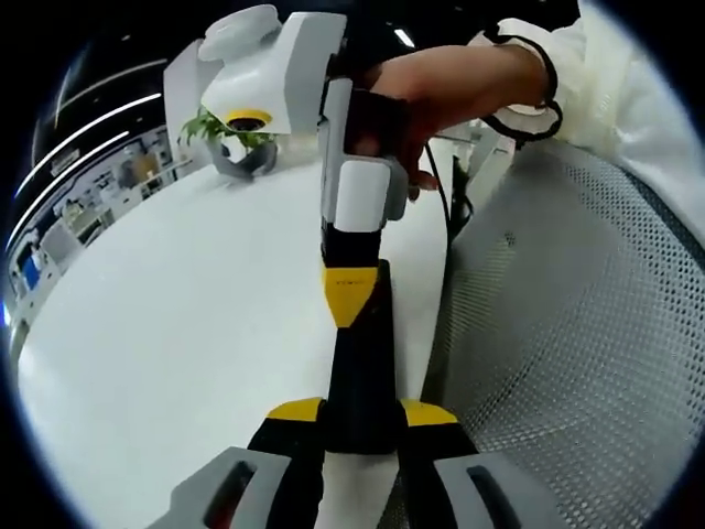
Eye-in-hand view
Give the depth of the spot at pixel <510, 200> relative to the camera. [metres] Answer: 0.171 m
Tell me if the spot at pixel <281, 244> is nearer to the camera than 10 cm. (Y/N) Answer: N
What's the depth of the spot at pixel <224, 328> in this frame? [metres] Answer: 0.166 m
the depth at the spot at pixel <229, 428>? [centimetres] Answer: 10.7 cm
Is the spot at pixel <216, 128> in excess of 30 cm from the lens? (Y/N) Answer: Y
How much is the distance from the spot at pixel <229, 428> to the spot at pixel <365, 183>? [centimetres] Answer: 15.5 cm
